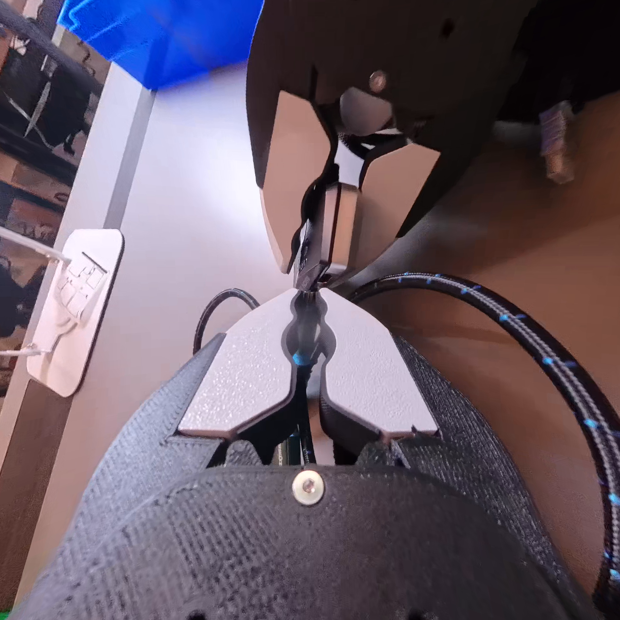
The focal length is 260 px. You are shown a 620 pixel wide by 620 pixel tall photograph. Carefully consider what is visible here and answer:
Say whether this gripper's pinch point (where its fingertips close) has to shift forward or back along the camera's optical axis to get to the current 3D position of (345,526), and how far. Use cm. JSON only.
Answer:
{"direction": "back", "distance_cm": 9.9}

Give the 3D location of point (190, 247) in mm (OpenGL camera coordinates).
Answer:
(-131, 69, -287)

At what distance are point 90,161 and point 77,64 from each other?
0.781 feet

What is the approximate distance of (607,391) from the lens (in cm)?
12.7

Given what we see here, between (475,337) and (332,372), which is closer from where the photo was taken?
(332,372)

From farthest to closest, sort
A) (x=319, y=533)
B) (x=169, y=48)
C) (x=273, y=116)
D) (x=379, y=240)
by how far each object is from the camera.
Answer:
1. (x=169, y=48)
2. (x=379, y=240)
3. (x=273, y=116)
4. (x=319, y=533)

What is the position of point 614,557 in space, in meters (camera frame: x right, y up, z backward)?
(0.075, -0.061, -0.064)

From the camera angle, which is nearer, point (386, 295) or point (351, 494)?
point (351, 494)

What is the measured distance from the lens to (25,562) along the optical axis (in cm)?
30.6

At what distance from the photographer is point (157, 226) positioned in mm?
323

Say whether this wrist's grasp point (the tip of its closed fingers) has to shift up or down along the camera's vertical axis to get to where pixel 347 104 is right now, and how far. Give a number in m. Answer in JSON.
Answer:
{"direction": "up", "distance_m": 0.085}

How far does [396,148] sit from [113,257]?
0.38m

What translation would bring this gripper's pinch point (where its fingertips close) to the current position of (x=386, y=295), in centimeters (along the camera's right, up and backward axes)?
(5.4, 0.1, -3.9)

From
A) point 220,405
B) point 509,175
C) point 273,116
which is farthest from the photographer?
point 509,175

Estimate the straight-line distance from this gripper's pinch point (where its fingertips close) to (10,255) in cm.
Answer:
248.8

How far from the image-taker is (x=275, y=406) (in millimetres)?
69

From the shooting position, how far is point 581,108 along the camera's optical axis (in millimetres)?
152

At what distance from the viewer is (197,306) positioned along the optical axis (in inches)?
10.41

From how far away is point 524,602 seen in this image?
0.04m

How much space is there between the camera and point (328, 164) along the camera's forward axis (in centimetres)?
11.6

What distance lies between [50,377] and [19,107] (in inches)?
69.40

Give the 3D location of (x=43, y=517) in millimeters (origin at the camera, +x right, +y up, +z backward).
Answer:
(-316, -246, -308)

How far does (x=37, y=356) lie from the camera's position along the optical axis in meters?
0.38

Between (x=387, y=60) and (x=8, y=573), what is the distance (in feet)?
2.00

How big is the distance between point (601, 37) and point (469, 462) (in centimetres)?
22.9

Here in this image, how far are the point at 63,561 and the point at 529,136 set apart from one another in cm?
26.2

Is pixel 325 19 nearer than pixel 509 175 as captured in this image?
Yes
